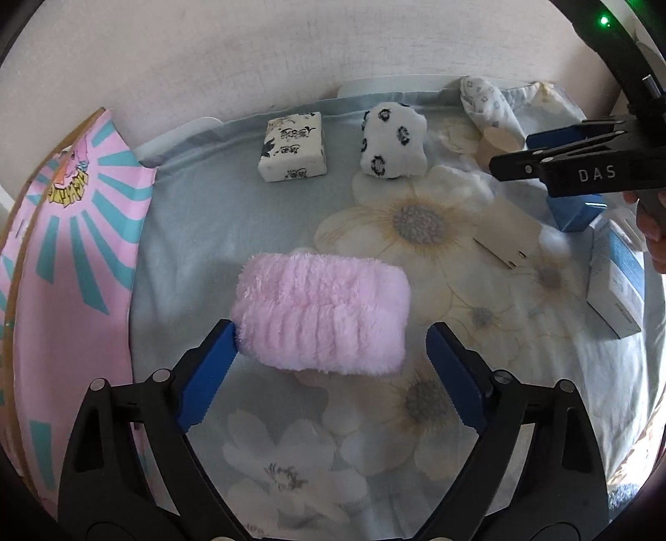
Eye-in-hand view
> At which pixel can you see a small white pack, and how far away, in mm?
<293, 147>, 179 mm
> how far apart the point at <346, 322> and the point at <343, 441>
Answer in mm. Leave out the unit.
67
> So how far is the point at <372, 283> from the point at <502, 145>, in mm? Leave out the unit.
167
